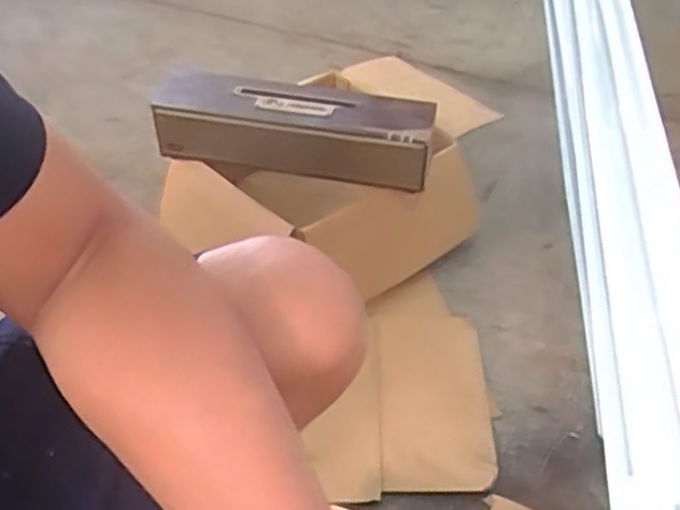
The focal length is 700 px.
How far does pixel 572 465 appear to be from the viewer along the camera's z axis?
812mm

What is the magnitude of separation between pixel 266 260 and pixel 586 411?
0.595 m

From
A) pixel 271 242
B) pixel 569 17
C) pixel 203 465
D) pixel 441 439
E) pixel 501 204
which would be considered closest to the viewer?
pixel 203 465

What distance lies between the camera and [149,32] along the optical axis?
1695 mm

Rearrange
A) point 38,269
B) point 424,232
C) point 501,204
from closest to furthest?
point 38,269 < point 424,232 < point 501,204

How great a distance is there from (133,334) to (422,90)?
94.5 centimetres

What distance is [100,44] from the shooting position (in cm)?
156.8

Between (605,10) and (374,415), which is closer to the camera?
(374,415)

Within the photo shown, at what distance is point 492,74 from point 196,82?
76.0cm

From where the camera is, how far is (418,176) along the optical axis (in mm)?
945

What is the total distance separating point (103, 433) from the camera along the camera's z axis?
345mm

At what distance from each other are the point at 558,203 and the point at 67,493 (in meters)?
0.924

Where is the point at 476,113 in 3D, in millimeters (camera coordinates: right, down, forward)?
(218, -227, 1110)

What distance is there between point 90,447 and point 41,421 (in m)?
0.033

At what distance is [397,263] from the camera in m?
0.994

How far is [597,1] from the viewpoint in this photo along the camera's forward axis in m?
1.558

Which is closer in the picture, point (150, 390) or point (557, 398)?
point (150, 390)

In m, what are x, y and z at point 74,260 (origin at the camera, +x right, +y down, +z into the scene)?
(-0.126, 0.003, 0.342)

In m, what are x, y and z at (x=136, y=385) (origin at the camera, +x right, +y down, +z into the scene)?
(-0.092, 0.059, 0.323)

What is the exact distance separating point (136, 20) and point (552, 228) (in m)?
1.191

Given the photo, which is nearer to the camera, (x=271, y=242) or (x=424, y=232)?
(x=271, y=242)

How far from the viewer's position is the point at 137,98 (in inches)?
60.52

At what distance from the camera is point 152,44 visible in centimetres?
164.1
